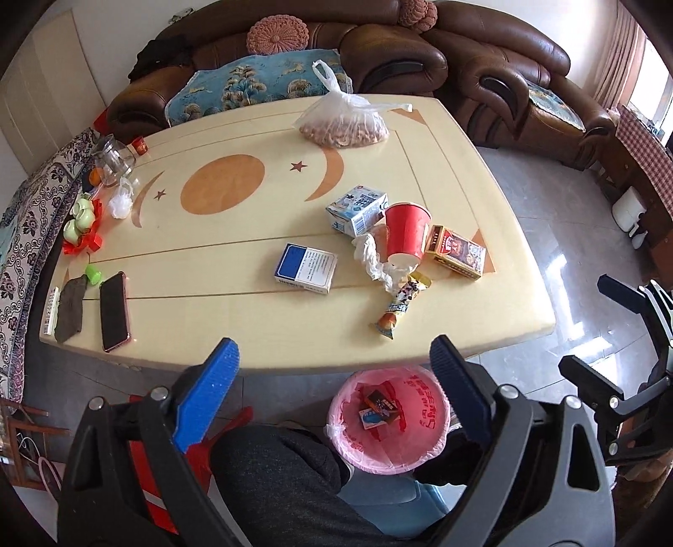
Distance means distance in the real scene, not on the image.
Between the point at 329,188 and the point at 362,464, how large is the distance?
56.7 cm

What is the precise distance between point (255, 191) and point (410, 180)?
1.055 ft

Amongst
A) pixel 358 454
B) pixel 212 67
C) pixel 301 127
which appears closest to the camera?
pixel 358 454

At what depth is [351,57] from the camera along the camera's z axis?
2.915 feet

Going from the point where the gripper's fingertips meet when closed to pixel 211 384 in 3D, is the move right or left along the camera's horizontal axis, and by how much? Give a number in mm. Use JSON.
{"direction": "left", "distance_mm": 48}

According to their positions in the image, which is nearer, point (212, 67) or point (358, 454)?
point (358, 454)

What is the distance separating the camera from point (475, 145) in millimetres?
1288

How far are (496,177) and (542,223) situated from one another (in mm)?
361

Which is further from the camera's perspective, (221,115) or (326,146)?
(221,115)

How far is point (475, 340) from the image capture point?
13.61 inches

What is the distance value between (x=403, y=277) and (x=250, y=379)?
0.64 metres

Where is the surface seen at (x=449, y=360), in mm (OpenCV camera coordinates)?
(45, 36, 92)

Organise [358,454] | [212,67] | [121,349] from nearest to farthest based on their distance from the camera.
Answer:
[121,349], [358,454], [212,67]

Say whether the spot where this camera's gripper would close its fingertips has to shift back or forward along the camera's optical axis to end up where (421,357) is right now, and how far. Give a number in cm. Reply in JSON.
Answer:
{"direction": "forward", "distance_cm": 21.3}

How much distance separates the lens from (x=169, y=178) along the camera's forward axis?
1.786ft

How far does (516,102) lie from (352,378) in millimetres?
1580

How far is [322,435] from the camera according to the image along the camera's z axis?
0.68 meters

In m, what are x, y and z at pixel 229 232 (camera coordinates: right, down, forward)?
(-0.201, -0.071, 0.450)

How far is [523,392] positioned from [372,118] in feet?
3.28

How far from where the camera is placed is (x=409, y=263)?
37.2 cm

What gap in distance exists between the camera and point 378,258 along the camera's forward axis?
0.39 m

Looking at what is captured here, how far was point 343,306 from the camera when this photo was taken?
379 millimetres

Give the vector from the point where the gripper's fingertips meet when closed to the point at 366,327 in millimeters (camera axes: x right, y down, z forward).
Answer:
(43, 47, 233)

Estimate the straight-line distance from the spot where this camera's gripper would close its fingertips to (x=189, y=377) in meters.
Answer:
0.07

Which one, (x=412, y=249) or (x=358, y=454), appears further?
(x=358, y=454)

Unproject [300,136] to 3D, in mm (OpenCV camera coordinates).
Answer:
(-92, -338, 585)

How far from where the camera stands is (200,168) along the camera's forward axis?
0.55 meters
